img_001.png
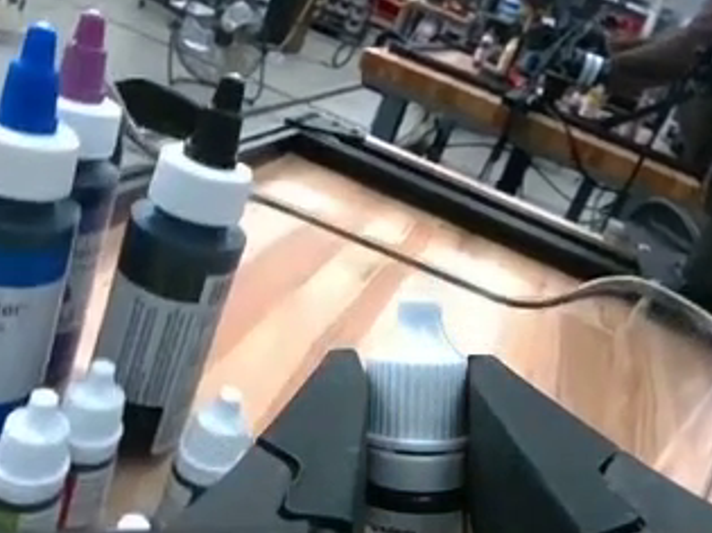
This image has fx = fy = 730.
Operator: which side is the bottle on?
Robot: Left
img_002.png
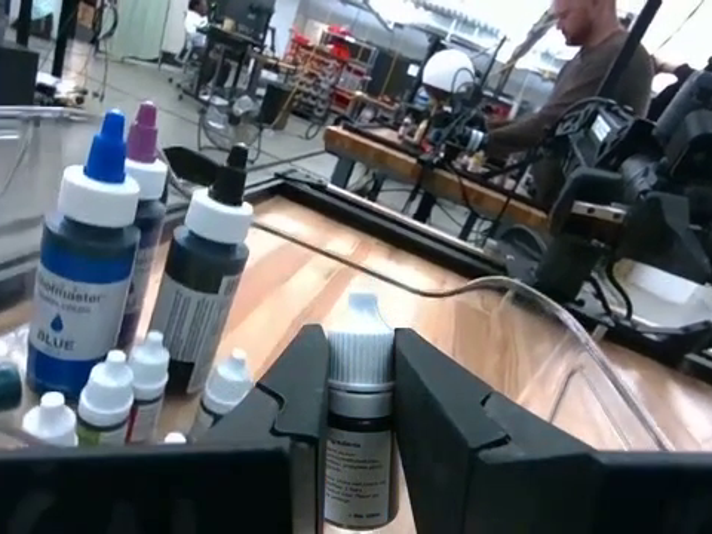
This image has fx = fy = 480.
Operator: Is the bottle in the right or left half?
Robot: Left
